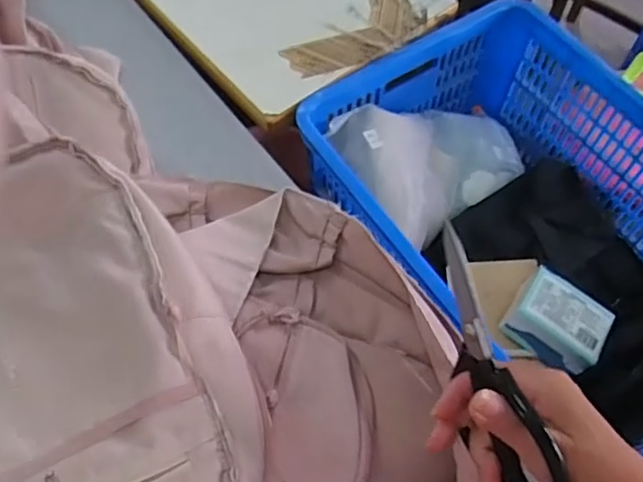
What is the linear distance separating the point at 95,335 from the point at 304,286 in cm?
21.0

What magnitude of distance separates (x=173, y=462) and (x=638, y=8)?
1792 millimetres

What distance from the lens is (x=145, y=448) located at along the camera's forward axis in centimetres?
36.1

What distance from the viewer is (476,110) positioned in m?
1.072

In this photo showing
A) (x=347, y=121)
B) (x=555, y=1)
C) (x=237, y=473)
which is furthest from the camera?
(x=555, y=1)

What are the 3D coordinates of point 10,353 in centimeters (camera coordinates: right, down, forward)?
(-20.5, 7.5, 40.7)

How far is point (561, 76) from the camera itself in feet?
2.985

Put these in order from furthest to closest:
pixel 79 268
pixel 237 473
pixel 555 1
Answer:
1. pixel 555 1
2. pixel 79 268
3. pixel 237 473

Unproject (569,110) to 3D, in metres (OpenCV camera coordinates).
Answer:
(0.372, -0.194, 0.926)

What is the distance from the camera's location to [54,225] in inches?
17.65

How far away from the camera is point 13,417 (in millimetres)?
381

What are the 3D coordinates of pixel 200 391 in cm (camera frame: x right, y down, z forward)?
(-7.7, 9.7, 39.0)

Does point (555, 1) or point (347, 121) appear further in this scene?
point (555, 1)

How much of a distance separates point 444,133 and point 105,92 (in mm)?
506

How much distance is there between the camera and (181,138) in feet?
2.770

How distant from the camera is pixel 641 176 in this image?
0.869 metres

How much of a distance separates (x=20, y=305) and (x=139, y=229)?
0.310 ft

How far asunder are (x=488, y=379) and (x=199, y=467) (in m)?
0.181

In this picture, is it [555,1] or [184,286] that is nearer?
[184,286]

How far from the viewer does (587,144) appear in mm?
923

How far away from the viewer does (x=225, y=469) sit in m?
0.372

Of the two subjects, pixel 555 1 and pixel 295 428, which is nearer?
pixel 295 428

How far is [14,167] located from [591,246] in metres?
0.784
